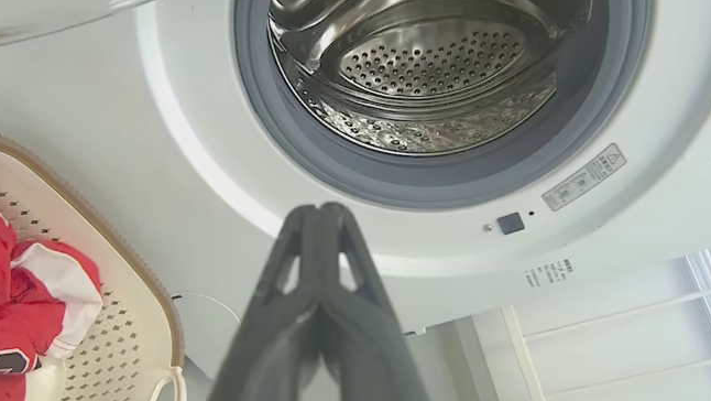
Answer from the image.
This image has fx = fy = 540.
Question: How far back from the lens is the spot at pixel [509, 181] in inches? Digits only.
Answer: 21.1

Question: Any idea how far the spot at pixel [91, 51] is from the spot at pixel [532, 51] in inches? Digits only.
Answer: 24.7

Question: Camera distance of the spot at pixel [626, 173] in inches? Digits only.
Answer: 20.2

Question: What distance is the spot at pixel [91, 51] from the camera at in inches? Digits only.
Answer: 18.3

Question: Estimate the camera's range to the spot at pixel [532, 51]. [inches] Digits only.
Answer: 32.6

